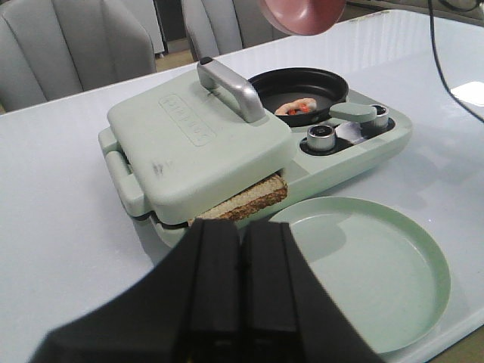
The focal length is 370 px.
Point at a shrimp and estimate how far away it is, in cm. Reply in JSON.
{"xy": [305, 105], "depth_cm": 53.7}
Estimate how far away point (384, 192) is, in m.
0.465
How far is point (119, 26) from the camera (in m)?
1.183
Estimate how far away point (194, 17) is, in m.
1.250
